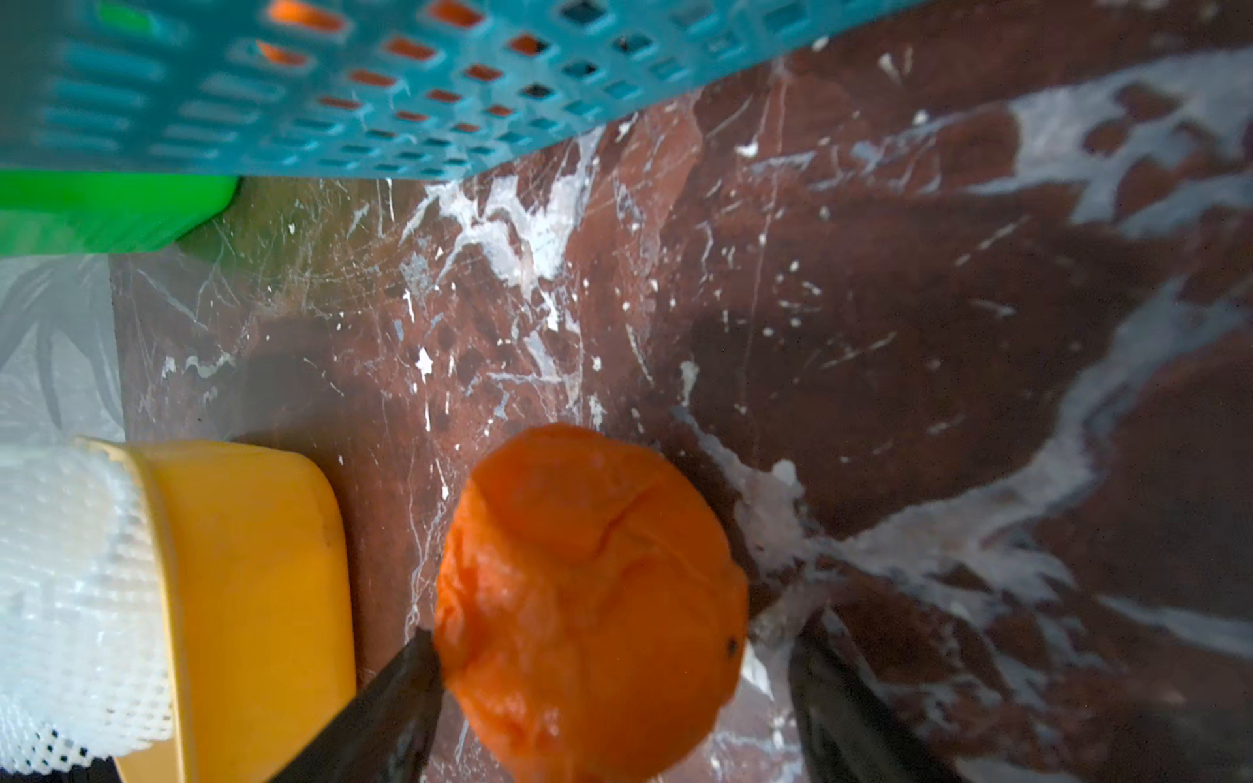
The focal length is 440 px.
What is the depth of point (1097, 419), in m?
0.069
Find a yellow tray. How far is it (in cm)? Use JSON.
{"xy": [241, 509], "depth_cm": 17.6}
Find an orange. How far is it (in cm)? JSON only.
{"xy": [594, 588], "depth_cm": 7.9}
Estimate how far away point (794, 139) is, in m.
0.090
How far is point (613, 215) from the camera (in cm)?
11.5
